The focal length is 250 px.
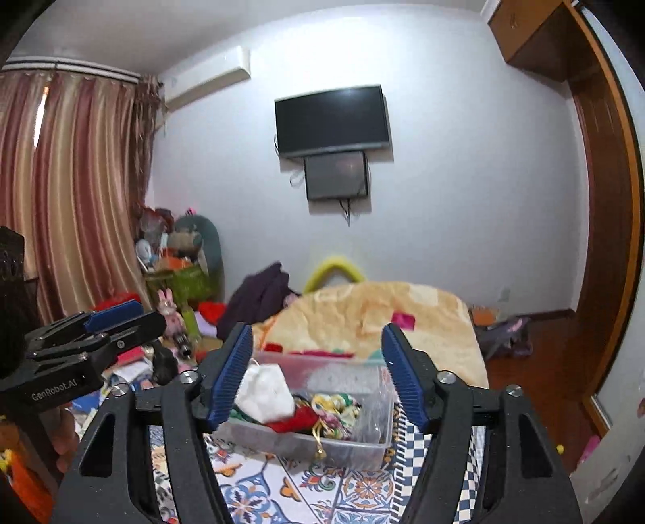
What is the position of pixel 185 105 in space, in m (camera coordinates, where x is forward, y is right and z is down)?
(1.652, -1.159, -1.451)

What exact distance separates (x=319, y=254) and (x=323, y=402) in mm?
1470

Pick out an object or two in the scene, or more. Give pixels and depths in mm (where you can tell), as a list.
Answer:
- white drawstring pouch (264, 389): 311 mm
- red cloth (296, 419): 248 mm
- clear plastic box (306, 441)
- flowered pouch (333, 405): 287 mm

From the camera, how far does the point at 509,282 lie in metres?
1.44

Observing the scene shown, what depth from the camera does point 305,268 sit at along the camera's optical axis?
5.857 ft

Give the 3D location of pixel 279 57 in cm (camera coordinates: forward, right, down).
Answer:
(137.9, -27.3, -159.1)

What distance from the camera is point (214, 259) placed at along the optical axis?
1776 millimetres

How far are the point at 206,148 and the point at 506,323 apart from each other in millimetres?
2477

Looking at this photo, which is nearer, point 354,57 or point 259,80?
point 354,57

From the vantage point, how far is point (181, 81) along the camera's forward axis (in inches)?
57.62

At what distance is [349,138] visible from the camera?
1.40 meters

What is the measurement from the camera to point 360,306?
887mm

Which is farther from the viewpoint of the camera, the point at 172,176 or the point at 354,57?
the point at 172,176

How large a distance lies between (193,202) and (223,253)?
0.52 meters

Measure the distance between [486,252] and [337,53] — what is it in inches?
69.24

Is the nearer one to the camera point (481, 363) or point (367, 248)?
point (481, 363)

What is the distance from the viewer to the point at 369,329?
781 millimetres

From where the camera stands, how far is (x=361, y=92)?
4.238 ft
